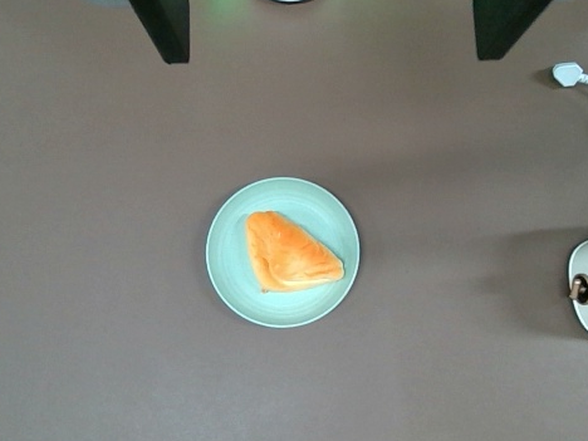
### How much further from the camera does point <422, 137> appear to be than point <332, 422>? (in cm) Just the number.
9.9

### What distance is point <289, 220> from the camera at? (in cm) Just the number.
65.1

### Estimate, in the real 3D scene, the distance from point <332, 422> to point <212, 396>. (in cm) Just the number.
15.3

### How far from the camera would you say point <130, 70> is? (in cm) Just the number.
72.3

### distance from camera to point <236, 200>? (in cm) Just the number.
65.6

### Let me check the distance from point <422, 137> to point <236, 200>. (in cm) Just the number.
27.9

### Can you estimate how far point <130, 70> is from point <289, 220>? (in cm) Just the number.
33.3

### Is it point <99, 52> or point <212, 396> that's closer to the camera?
point <212, 396>

